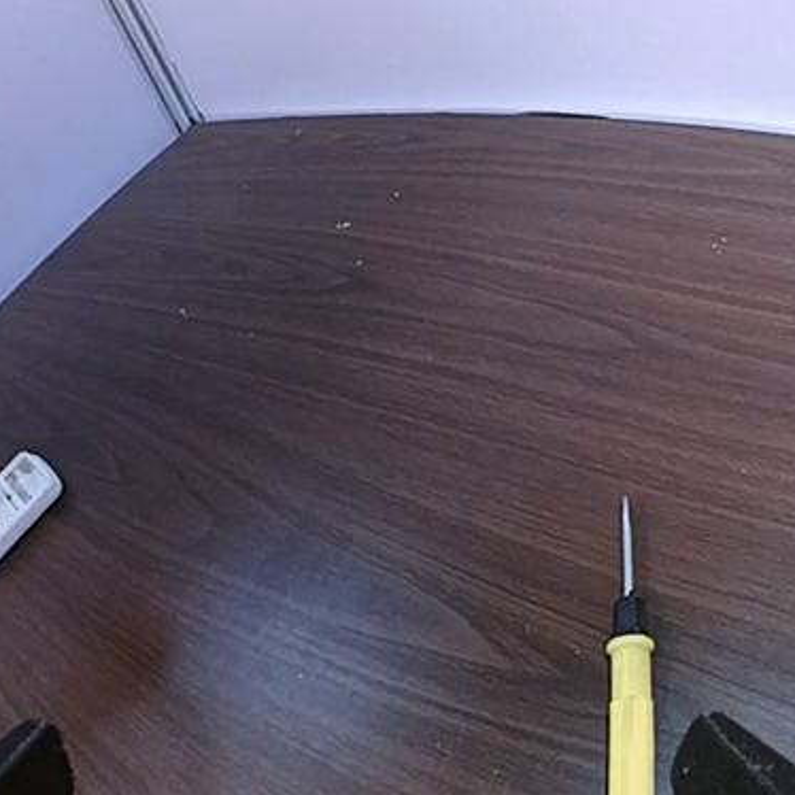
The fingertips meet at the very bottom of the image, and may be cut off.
- How far is the yellow-handled screwdriver from my fingertips?
A: 0.724 m
B: 0.193 m
C: 1.403 m
D: 0.374 m
- B: 0.193 m
- Is the remote within a radius of 0.88 m around the gripper fingertips?
A: No
B: Yes
- B: Yes
